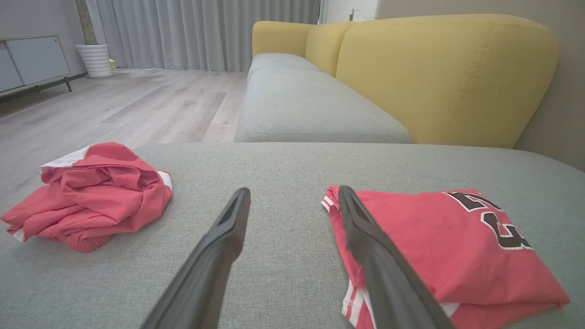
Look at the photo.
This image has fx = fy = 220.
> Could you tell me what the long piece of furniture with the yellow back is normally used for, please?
Sitting or lounging
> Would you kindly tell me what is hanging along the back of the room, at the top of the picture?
Grey curtains
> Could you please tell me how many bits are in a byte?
Eight bits
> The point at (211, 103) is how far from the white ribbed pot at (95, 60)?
About 6.2 ft.
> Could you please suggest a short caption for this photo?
Red clothing on a grey cushioned surface
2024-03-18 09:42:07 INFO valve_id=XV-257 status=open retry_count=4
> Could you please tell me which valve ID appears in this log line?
The valve ID in the log line is XV-257.
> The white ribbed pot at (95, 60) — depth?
About 8.3 ft.
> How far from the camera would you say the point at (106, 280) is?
About 0.7 ft.
